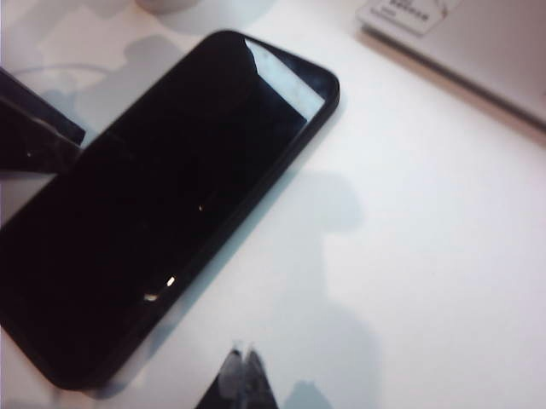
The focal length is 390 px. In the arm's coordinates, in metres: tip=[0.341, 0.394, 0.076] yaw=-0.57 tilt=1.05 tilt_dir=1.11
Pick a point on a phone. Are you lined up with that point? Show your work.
Phone: at (163, 204)
Spot straight below the gripper: (274, 369)
Error right in the image ≈ -0.044 m
Error up in the image ≈ 0.060 m
Image right, in the arm's axes = (cos(yaw), sin(yaw)) = (cos(-0.57), sin(-0.57)) = (0.842, -0.540)
Image up, in the arm's axes = (-sin(yaw), cos(yaw)) = (0.540, 0.842)
Move = error right × image right + error up × image up = -0.044 × (0.842, -0.540) + 0.060 × (0.540, 0.842) = (-0.005, 0.074) m
Target = tip + move = (0.341, 0.394) + (-0.005, 0.074) = (0.336, 0.468) m
Length of the move = √((-0.005)² + 0.074²) = 0.074 m
Lined up (within 0.02 m)? 0.074 ≥ 0.02, so no
